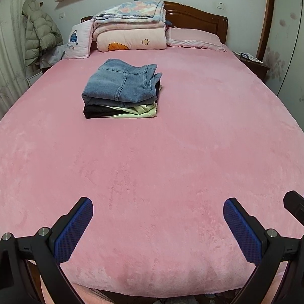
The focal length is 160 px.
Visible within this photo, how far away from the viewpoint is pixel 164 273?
0.263 meters

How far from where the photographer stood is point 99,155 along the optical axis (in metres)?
0.469

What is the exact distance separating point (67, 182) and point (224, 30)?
205.5 centimetres

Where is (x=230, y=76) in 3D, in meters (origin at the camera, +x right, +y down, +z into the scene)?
(0.520, -0.500, 0.847)

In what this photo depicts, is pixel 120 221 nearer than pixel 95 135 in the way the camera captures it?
Yes

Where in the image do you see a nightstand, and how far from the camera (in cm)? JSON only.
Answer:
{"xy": [257, 69], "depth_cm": 130.0}

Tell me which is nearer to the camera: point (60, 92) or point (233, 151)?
point (233, 151)

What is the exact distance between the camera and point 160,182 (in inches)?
16.20

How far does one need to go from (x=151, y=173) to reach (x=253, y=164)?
34.1 centimetres

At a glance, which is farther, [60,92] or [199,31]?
[199,31]

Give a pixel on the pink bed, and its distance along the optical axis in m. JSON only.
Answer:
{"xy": [169, 160], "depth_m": 0.456}

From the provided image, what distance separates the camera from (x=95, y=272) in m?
0.256

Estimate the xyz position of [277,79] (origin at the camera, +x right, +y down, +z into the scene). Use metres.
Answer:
(1.460, -0.857, 1.219)

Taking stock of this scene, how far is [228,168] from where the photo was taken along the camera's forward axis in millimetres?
436

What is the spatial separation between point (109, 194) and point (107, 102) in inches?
12.85

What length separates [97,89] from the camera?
50.1 centimetres

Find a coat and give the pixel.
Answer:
[39, 31]

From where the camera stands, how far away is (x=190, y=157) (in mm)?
465

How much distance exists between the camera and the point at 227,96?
68.8 centimetres

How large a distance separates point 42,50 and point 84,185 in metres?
1.844
